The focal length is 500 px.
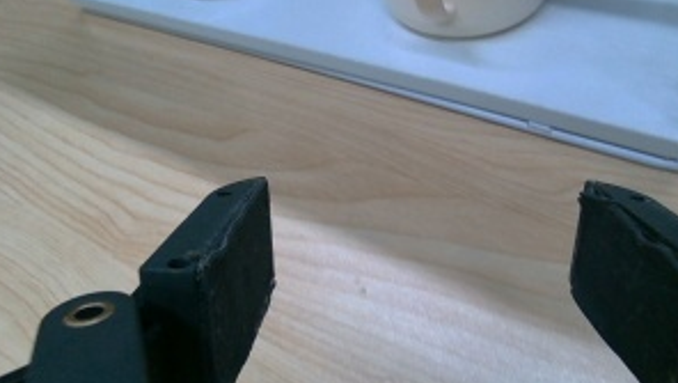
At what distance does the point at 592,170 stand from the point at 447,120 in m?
0.067

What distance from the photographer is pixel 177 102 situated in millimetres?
278

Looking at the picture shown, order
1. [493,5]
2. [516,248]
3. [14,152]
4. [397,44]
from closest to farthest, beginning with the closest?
[516,248] → [493,5] → [397,44] → [14,152]

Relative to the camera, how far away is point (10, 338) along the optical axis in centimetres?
19.5

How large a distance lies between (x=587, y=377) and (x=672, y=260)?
0.297 feet

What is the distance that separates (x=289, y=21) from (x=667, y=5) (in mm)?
194

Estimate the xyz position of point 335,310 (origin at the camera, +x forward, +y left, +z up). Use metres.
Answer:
(0.174, 0.001, -0.042)

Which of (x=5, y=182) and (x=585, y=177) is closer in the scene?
(x=585, y=177)

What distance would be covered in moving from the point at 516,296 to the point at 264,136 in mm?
140

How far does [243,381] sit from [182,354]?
4.00 inches

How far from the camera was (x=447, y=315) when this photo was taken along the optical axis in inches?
6.47

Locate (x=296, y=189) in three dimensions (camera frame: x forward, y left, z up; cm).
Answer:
(21.7, 1.8, 0.1)

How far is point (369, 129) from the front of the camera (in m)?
0.233

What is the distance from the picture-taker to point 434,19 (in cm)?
21.2

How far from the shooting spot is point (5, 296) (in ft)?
0.687

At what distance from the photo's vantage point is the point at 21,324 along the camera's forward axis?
198mm

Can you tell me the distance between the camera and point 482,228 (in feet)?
0.606

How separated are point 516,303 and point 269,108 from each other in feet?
0.516

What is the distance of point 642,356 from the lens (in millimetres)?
74

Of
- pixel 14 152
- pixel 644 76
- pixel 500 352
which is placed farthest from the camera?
pixel 14 152

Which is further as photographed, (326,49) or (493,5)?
(326,49)

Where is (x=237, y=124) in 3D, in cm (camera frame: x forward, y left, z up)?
(25.5, 5.0, 3.3)
